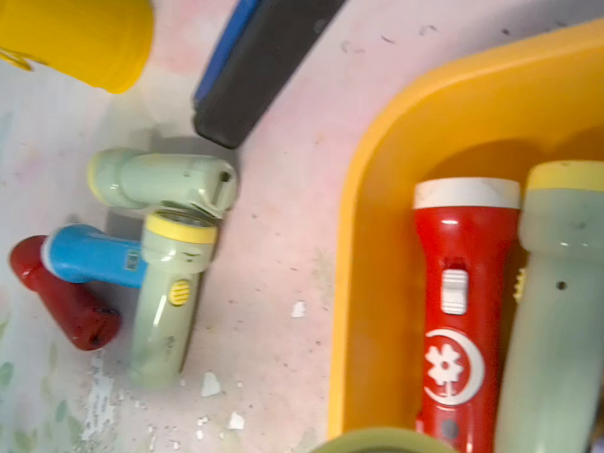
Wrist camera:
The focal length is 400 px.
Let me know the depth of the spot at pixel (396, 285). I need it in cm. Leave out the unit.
17.8
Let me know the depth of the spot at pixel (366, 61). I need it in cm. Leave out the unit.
25.8
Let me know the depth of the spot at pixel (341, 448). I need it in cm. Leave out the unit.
7.7
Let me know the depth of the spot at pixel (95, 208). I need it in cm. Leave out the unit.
43.7
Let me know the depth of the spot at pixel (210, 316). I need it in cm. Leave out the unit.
32.0
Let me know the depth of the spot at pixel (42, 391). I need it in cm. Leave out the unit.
47.3
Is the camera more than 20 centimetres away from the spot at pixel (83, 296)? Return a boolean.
True
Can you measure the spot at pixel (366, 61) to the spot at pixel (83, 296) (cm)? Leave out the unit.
30.6
